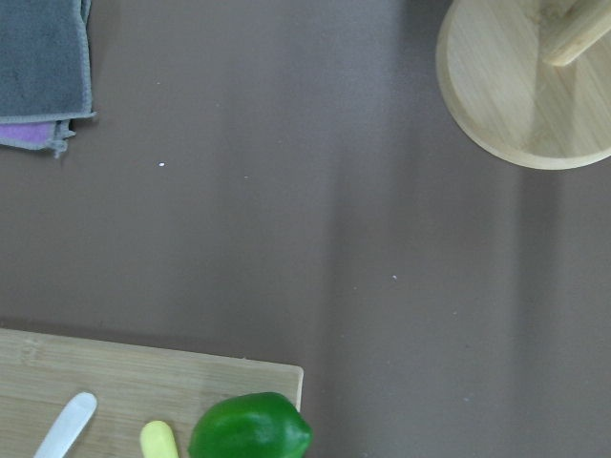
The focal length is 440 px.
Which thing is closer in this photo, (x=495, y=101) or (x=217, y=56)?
(x=495, y=101)

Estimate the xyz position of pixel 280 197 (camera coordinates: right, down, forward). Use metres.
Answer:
(-0.019, -0.021, 0.309)

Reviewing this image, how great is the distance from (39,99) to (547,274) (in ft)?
1.227

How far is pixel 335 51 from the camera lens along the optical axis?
12.26 inches

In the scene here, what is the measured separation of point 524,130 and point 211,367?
0.844 feet

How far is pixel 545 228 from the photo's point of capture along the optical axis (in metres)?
0.292

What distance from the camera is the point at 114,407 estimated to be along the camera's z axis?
293 mm

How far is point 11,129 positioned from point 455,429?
1.234 feet

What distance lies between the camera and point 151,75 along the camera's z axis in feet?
1.058

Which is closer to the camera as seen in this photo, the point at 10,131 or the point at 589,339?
the point at 589,339

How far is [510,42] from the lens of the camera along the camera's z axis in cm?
29.2

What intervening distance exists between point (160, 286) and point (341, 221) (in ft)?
0.445

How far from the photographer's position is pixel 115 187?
0.320 meters

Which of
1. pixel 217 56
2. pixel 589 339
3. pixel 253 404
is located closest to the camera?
pixel 253 404

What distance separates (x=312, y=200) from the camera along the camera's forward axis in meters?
0.307

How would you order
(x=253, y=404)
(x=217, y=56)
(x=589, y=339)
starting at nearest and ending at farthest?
1. (x=253, y=404)
2. (x=589, y=339)
3. (x=217, y=56)

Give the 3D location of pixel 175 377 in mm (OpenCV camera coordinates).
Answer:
(-87, 99, 291)

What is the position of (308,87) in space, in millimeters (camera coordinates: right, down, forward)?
(1, -99, 312)

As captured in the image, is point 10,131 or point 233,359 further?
point 10,131

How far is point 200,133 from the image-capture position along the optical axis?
1.039ft

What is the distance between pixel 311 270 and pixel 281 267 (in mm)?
21

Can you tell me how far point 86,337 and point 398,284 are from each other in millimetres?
224

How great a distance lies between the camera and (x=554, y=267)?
290 millimetres
